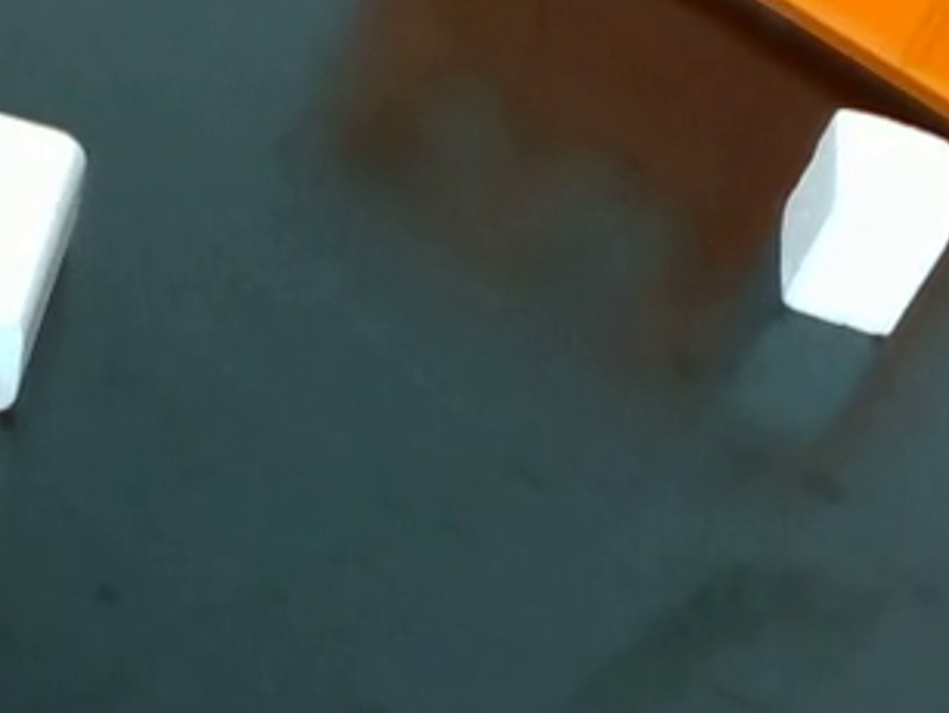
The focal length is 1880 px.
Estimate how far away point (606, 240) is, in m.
0.419
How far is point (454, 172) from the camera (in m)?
0.421
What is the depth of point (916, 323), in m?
0.427
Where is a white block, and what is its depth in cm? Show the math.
Position in the image: (866, 227)
Endpoints: (835, 323), (901, 126)
Apparent size = √((901 − 835)² + (323 − 126)²) = 208 px
True size ≈ 4.6 cm
Distance = focal length × true size / apparent size = 1880 × 4.6 / 208 = 41.6 cm
